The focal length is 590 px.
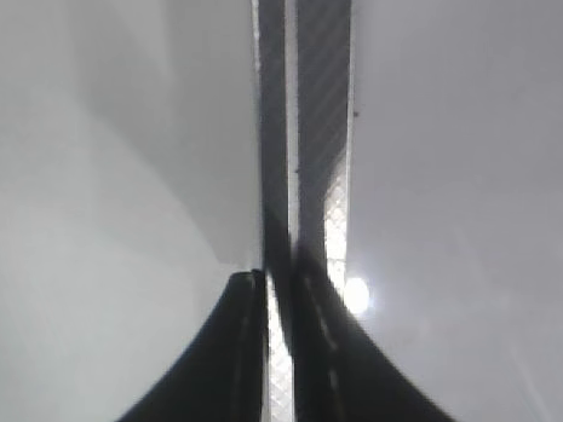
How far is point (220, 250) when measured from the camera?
0.491 feet

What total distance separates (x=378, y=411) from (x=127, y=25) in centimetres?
8.8

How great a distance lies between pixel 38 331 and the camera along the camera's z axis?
161 millimetres

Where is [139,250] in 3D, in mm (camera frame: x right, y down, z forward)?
(-35, 10, 149)

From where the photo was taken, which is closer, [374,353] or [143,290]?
[374,353]

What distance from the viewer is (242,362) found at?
0.282 ft

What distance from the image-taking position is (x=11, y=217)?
142mm

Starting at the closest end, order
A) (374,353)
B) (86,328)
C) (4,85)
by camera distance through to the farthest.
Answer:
(374,353)
(4,85)
(86,328)

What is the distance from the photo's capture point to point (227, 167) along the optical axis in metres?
0.137

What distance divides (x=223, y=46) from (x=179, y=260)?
0.057m

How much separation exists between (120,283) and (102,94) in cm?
5.1

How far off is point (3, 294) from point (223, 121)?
0.075 metres

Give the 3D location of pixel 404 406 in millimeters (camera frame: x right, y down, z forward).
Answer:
(15, 24, 76)

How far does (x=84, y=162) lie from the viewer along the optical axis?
0.136m

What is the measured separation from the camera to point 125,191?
14.0 cm

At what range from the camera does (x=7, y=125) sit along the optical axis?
0.130 m

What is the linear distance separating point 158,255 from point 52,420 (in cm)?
6.7

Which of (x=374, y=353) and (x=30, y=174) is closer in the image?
(x=374, y=353)

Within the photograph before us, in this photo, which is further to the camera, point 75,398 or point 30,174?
point 75,398

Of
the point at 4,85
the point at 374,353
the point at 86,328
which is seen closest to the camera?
the point at 374,353

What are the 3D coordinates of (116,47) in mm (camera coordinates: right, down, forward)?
(-35, -34, 122)

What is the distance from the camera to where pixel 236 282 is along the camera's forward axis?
0.111 meters
